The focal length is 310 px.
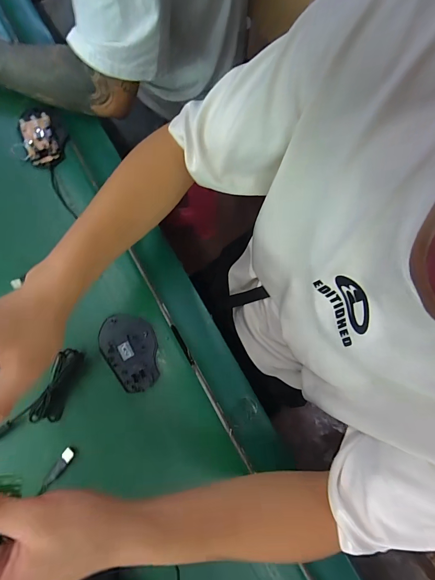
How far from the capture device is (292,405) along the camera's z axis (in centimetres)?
65.6

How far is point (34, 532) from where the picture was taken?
0.691ft

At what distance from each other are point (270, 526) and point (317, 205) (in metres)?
0.313

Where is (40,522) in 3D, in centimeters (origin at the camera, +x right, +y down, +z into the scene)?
(-12.1, 15.9, 21.5)

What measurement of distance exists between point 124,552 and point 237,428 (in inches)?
8.61

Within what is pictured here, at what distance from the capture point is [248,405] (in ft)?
1.411

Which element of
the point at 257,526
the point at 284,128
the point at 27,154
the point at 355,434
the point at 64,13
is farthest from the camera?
the point at 64,13

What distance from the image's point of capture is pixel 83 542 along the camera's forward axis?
0.219 meters

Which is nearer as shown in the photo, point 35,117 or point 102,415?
point 102,415

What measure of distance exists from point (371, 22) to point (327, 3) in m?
0.045

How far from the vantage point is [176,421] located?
1.515 feet

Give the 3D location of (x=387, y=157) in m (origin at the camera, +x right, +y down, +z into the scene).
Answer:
(0.119, -0.093, 0.220)

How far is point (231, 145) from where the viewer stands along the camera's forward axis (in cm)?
30.5

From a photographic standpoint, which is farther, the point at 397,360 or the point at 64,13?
the point at 64,13

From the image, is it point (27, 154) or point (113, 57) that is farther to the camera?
point (27, 154)

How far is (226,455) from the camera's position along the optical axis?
17.66 inches

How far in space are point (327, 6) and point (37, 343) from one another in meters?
0.318

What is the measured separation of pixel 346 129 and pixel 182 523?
0.340 meters

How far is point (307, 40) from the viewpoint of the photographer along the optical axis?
231mm

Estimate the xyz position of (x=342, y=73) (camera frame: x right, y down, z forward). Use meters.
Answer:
(0.085, -0.147, 0.213)

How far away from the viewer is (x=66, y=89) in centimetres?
47.0

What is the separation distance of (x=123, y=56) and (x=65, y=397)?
18.60 inches

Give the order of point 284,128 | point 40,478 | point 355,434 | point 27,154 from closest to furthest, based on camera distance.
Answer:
point 284,128 → point 355,434 → point 40,478 → point 27,154
